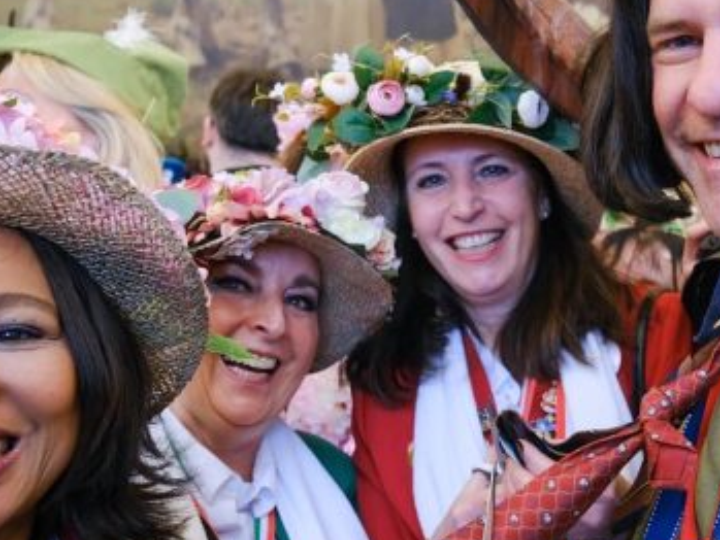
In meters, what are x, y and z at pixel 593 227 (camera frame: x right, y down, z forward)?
(0.60, -0.11, 3.00)

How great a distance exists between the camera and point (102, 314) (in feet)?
4.98

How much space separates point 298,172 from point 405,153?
382 millimetres

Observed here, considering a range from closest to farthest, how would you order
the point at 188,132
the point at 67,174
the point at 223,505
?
the point at 67,174 < the point at 223,505 < the point at 188,132

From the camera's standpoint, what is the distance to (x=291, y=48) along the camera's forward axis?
7583 millimetres

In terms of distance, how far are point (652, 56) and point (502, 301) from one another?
1435 mm

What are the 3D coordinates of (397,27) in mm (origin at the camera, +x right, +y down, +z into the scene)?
(252, -1528, 7586)

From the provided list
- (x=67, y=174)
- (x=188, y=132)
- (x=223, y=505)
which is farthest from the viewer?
(x=188, y=132)

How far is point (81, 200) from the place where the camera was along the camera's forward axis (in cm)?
142

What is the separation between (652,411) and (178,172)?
3.92 meters

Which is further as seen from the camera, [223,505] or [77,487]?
[223,505]

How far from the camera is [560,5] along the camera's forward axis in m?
1.90

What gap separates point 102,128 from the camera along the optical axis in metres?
3.81

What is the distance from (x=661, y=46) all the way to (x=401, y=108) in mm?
1438

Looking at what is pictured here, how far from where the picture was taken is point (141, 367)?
5.26 ft

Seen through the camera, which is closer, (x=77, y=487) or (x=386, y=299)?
(x=77, y=487)

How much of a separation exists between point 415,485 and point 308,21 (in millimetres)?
5361

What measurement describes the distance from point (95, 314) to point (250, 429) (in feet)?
3.27

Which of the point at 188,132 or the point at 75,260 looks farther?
the point at 188,132

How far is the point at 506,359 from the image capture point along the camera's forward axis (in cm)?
286

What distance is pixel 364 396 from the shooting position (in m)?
2.82

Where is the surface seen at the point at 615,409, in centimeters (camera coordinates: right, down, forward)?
(61, 33, 275)

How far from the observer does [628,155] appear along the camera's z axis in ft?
5.57
